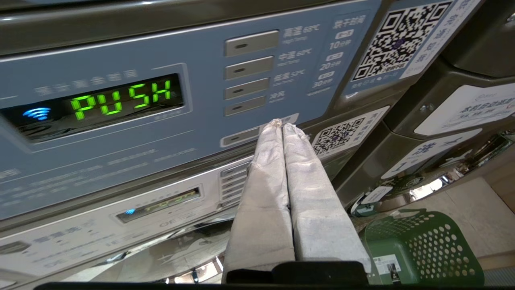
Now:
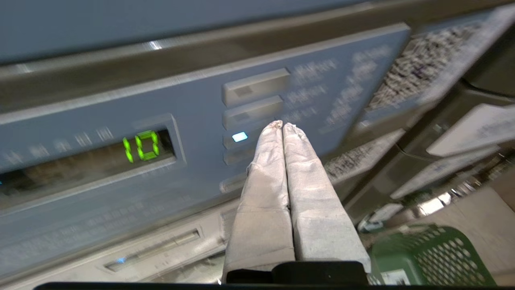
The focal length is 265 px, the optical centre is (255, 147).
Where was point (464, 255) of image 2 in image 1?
[452, 240]
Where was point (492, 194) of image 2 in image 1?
[482, 183]
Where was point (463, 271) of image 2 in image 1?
[450, 255]
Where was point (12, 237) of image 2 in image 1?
[44, 174]
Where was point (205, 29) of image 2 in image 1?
out of view
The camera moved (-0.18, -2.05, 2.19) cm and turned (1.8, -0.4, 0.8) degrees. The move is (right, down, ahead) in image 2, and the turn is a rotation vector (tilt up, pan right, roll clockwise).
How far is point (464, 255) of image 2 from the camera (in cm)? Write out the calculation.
Match in image 1: (452, 240)
Lens distortion: small
Corrected for the turn = (452, 240) rotated by (-1.8, 0.4, -0.8) degrees = (459, 247)
Shift in y = 247 - 255 = -8 px, too small to triangulate
Estimated depth ≈ 85.8 cm
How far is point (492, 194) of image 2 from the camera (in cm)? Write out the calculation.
Match in image 1: (482, 183)
Lens distortion: small
Corrected for the turn = (482, 183) rotated by (-1.8, 0.4, -0.8) degrees = (487, 189)
Shift in x = 487 - 492 = -5 px, too small to triangulate
Estimated depth ≈ 130.6 cm
